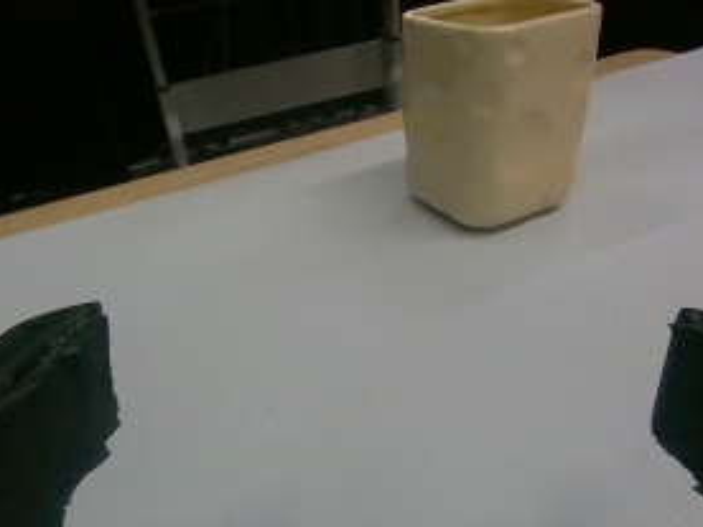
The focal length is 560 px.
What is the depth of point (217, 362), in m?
0.256
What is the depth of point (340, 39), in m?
1.825
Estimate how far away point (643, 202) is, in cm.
33.6
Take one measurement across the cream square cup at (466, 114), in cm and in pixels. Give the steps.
Real span ~ 9.8 cm
Opposite edges: (403, 114), (584, 114)
Apparent span = 584 - 403 = 181 px
